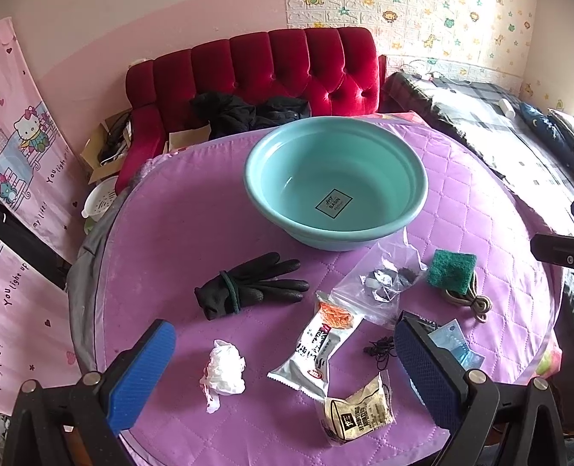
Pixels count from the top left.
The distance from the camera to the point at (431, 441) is 215 millimeters.
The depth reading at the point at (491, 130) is 962 millimeters.
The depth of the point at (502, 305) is 297 millimeters.
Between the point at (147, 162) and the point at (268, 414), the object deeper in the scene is the point at (147, 162).
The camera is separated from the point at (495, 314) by 292 millimeters.
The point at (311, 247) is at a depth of 400 millimeters.
